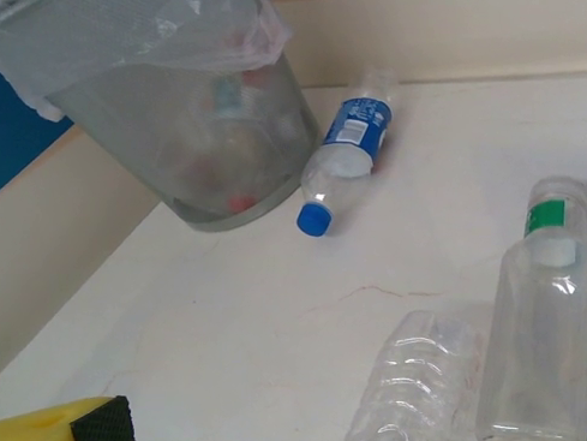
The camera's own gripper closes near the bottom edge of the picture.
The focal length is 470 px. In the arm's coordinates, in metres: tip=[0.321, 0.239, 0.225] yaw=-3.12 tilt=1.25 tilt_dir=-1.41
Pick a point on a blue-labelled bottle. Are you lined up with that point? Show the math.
Blue-labelled bottle: at (336, 173)
Spot straight below the gripper: below the picture
Error right in the picture ≈ -0.101 m
Error up in the picture ≈ 0.354 m
Picture right, in the arm's axes = (cos(yaw), sin(yaw)) = (cos(-3.12), sin(-3.12)) = (-1.000, -0.022)
Picture up, in the arm's axes = (-sin(yaw), cos(yaw)) = (0.022, -1.000)
Move = error right × picture right + error up × picture up = -0.101 × (-1.000, -0.022) + 0.354 × (0.022, -1.000) = (0.109, -0.352) m
Goal = tip + move = (0.321, 0.239) + (0.109, -0.352) = (0.430, -0.113) m
Distance to move = √(0.109² + (-0.352)²) = 0.368 m
Lined up (within 0.02 m)? 0.368 ≥ 0.02, so no
